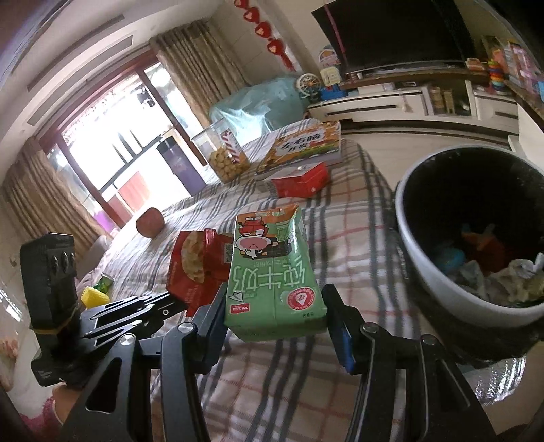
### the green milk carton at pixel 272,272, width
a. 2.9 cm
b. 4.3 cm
b. 4.3 cm

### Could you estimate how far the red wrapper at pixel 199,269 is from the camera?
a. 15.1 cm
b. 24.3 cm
a. 15.1 cm

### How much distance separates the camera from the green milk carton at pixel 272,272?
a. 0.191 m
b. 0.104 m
b. 0.104 m

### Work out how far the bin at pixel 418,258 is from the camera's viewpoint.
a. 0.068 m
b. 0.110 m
b. 0.110 m

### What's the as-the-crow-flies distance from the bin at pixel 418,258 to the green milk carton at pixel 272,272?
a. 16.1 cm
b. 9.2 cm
b. 9.2 cm

